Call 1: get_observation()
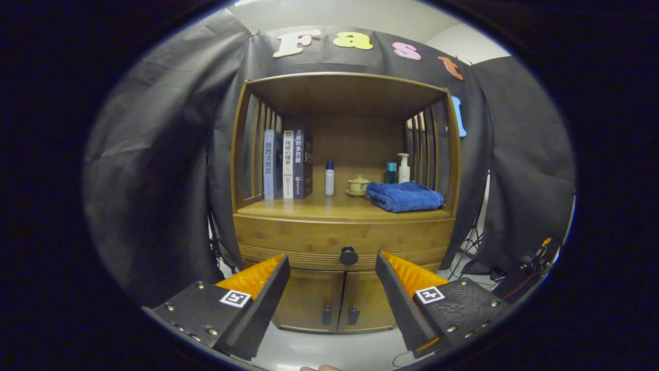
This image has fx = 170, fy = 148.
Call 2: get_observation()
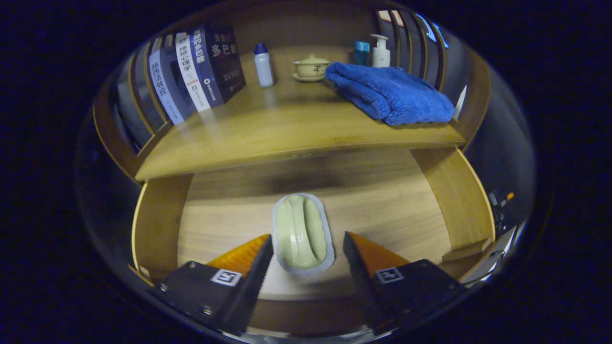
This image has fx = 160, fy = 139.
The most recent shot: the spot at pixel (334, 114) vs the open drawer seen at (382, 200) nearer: The spot at pixel (334, 114).
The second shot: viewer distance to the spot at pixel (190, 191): 267 millimeters.
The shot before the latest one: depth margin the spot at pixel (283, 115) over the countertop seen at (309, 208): 208 millimeters.
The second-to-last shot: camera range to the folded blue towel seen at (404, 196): 386 millimeters.
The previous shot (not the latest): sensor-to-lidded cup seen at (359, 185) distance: 587 millimeters.
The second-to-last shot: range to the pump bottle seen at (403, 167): 600 millimeters.
